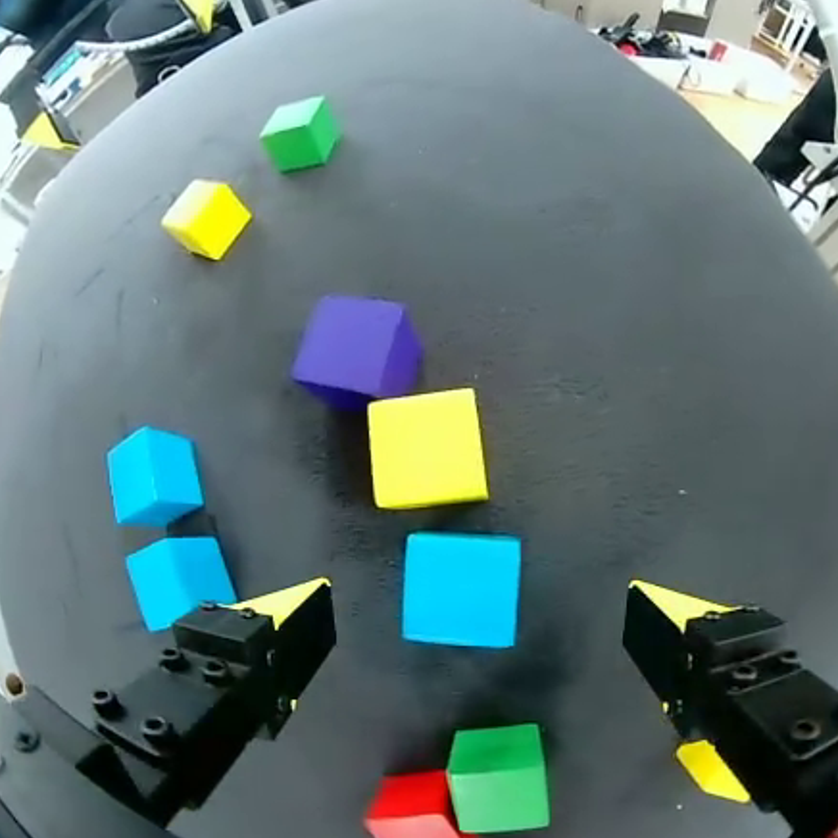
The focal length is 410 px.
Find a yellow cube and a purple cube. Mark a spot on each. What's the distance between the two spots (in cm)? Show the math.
Yellow cube: pixel (425, 448), depth ≈ 10.9 cm
Purple cube: pixel (358, 346), depth ≈ 11.5 cm
Gap in the image plane ≈ 3.7 cm
Depth gap = 11.5 - 10.9 = 0.6 cm
Total distance = √(gap in the image plane² + depth gap²) = √(3.7² + 0.6²) = 3.7 cm
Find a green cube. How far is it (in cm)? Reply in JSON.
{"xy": [498, 779], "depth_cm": 9.1}
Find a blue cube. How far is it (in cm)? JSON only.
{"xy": [460, 589], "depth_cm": 10.3}
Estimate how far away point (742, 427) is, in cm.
13.6
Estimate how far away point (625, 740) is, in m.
0.12
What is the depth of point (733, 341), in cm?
14.3
